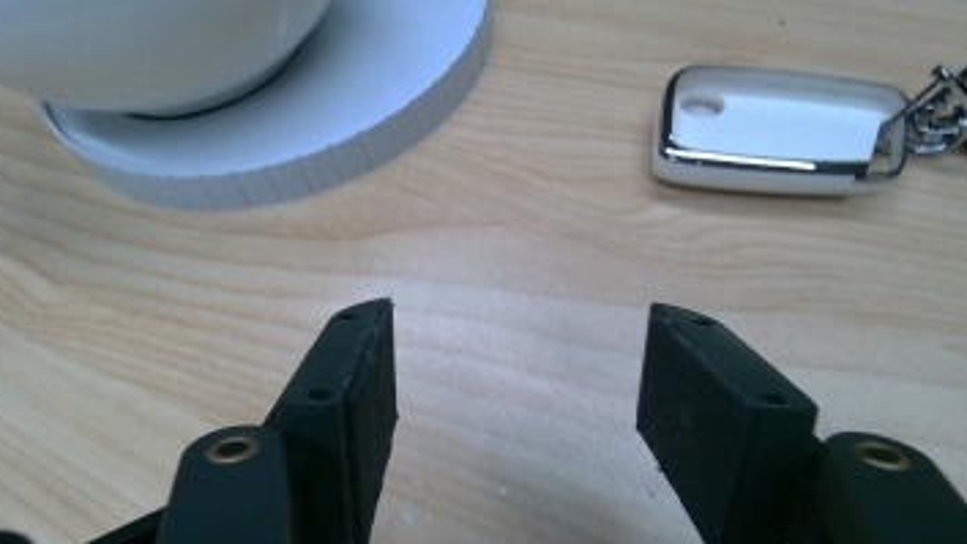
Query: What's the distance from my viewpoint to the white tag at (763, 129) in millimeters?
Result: 167 millimetres
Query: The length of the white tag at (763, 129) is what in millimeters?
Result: 66 millimetres
